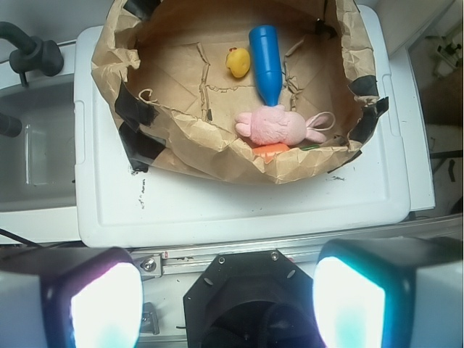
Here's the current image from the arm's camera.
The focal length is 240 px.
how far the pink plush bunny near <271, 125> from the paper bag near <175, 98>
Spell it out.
Twelve centimetres
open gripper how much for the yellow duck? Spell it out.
Three centimetres
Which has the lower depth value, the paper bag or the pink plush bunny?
The pink plush bunny
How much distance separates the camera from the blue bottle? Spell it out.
Twenty-six centimetres
